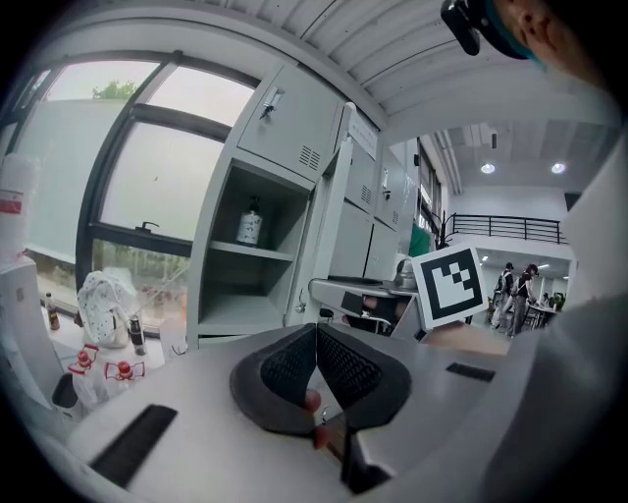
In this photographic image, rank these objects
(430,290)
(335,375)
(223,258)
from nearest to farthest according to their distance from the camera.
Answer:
(335,375), (430,290), (223,258)

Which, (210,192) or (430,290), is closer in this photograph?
(430,290)

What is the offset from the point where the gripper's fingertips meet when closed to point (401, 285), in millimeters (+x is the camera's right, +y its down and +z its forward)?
(82, -18, 29)

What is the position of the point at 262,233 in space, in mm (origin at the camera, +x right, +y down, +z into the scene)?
(-269, -91, 735)

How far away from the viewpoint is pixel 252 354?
0.063 meters

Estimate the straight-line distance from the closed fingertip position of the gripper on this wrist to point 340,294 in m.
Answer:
0.058

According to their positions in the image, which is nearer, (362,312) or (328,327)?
(328,327)

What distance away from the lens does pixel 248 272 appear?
74.1 cm

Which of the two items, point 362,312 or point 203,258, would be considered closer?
point 362,312

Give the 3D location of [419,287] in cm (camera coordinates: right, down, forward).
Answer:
(9.1, 3.2, 11.2)

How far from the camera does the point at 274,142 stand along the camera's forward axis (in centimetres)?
35.3

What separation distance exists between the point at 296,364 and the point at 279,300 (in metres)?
0.483

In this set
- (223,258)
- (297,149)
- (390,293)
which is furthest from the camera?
(223,258)

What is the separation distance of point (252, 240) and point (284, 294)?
0.217m

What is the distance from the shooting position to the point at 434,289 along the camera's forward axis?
10.5 centimetres

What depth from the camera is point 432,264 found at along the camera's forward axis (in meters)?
0.110

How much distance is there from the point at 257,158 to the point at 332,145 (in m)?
0.285

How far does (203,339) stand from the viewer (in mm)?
290

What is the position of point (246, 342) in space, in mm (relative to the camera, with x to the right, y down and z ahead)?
(-40, 54, 75)

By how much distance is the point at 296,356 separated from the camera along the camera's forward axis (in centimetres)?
8.0

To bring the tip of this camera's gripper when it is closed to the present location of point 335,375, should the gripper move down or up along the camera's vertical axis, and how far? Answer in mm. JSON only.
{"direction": "down", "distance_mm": 29}

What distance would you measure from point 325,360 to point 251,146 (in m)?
0.451

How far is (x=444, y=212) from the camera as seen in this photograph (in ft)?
4.892

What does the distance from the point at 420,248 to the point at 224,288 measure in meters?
1.679

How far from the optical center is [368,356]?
0.206ft

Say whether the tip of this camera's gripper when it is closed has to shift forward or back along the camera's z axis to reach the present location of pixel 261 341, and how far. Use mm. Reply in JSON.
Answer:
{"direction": "back", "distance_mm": 32}

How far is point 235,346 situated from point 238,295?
595mm
